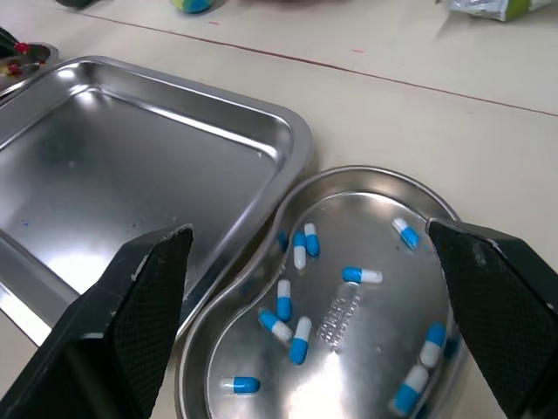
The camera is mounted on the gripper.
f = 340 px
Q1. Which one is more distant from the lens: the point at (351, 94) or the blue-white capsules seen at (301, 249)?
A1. The point at (351, 94) is the more distant one.

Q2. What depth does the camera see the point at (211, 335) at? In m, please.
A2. About 0.170m from the camera.

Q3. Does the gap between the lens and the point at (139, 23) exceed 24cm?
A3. yes

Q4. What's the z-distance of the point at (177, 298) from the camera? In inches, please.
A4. Depth: 3.3in.

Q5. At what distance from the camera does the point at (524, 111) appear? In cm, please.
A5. Around 24.0cm.

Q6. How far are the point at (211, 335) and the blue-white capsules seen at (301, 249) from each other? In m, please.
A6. Roughly 0.068m.

